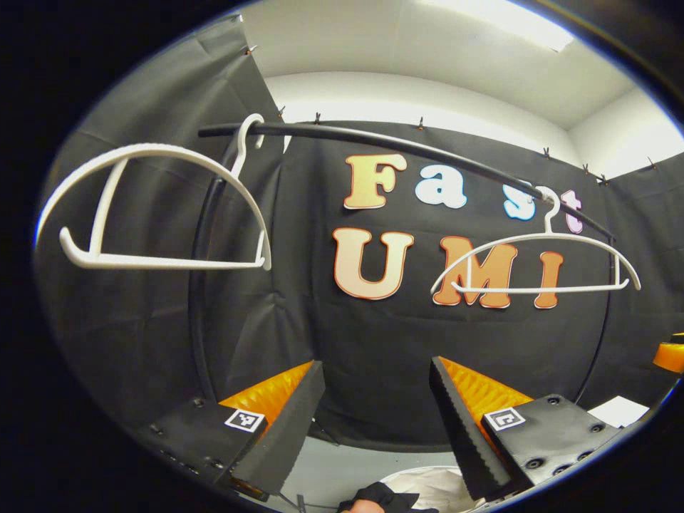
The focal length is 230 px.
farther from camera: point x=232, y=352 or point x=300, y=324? point x=300, y=324
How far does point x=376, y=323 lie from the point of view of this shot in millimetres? 860
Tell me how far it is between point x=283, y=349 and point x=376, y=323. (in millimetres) 434
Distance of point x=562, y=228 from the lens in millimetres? 689
